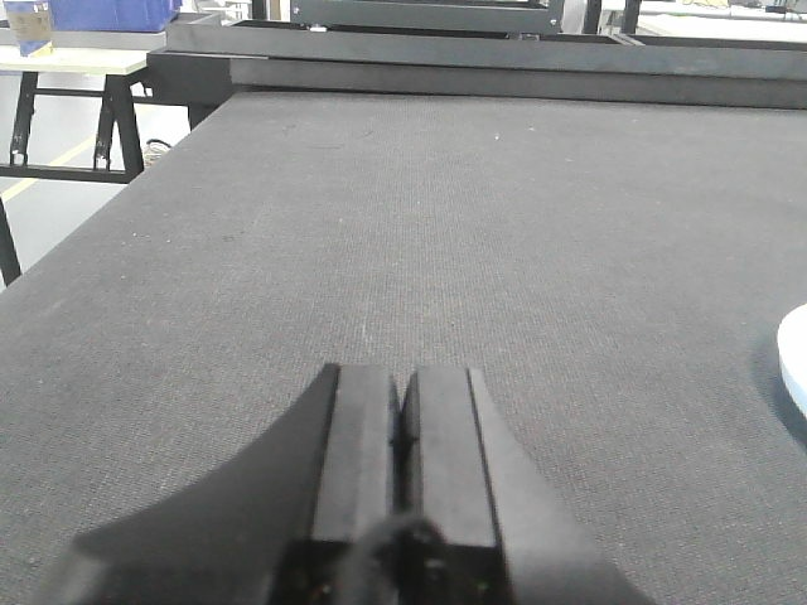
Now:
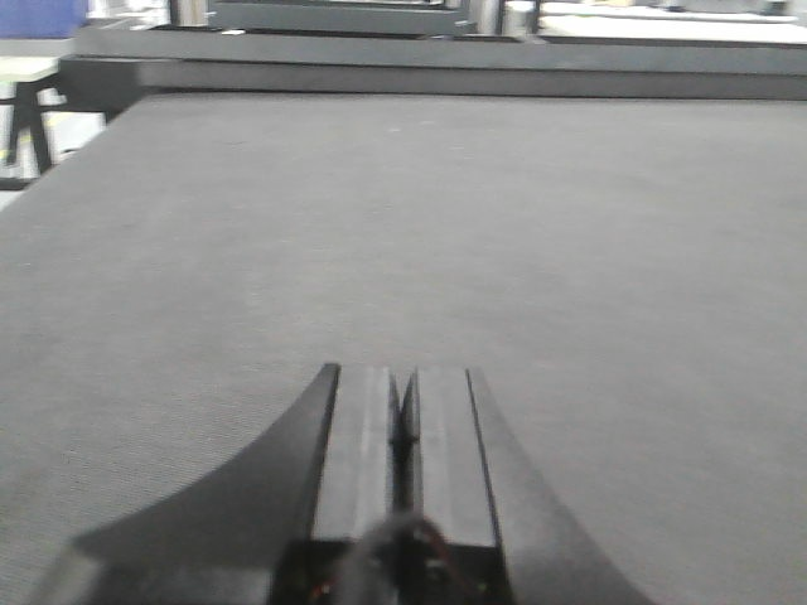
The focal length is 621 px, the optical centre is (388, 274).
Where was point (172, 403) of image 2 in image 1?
hidden
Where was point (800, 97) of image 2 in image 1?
out of view
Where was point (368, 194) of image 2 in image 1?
[477, 211]
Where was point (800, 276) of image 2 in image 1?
out of view
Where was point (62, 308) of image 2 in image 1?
[160, 333]
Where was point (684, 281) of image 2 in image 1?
out of view
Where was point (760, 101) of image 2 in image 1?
out of view
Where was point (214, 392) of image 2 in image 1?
hidden
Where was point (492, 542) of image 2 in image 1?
on the gripper
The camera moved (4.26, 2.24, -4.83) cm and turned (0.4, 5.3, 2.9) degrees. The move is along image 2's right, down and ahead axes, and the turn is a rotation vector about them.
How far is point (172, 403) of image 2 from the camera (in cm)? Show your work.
In image 1: hidden, so can't triangulate
Depth by eye ≈ 31.1 cm
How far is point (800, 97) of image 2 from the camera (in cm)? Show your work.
In image 1: out of view, so can't triangulate
Depth by eye ≈ 102.7 cm
